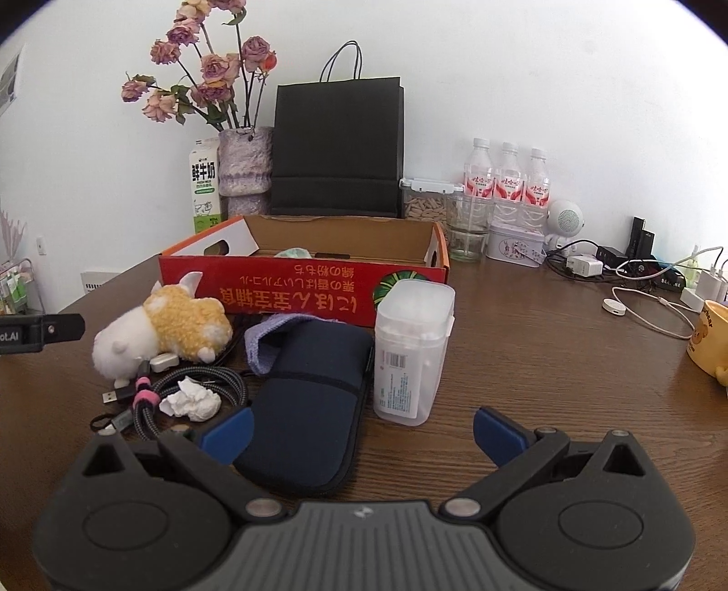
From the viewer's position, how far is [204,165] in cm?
63.4

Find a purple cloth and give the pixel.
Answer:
(269, 338)

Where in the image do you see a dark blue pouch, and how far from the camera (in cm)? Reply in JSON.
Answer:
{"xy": [309, 400], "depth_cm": 20.0}

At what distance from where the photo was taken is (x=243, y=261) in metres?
0.324

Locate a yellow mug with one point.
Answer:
(711, 335)

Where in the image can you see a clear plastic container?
(412, 349)

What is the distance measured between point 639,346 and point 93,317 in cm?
72.5

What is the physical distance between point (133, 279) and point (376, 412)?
48.6 cm

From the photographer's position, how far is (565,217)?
0.571 m

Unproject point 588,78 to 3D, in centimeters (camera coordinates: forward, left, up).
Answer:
(45.9, -48.6, 54.5)

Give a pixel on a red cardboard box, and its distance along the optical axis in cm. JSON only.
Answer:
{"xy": [300, 291], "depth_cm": 33.4}

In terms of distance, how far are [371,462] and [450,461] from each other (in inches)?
1.99

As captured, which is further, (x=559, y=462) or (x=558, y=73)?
(x=558, y=73)

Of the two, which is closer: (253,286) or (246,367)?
(246,367)

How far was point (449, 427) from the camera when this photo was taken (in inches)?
8.91

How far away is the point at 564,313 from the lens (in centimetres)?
39.6

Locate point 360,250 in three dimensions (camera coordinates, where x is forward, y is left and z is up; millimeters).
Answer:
(534, 9, 124)

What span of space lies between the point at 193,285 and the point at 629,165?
0.870 metres

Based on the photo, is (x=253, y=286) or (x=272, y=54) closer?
(x=253, y=286)

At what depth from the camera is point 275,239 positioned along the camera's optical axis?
0.545 metres

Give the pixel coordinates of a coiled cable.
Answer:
(237, 385)

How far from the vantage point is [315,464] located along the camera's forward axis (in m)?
0.169

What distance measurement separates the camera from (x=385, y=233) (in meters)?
0.514
